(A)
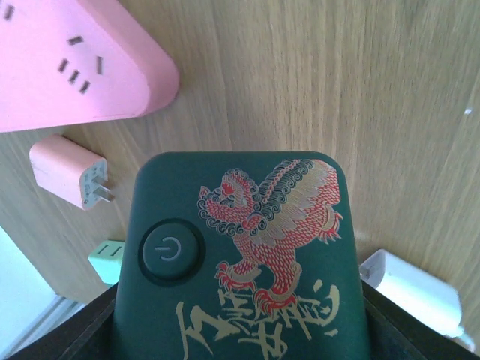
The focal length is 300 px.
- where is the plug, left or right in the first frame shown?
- left
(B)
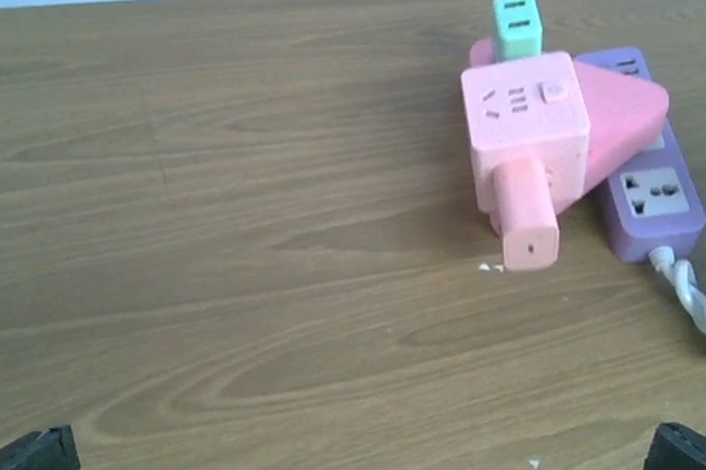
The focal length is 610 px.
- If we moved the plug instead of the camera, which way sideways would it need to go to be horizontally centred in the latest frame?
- left
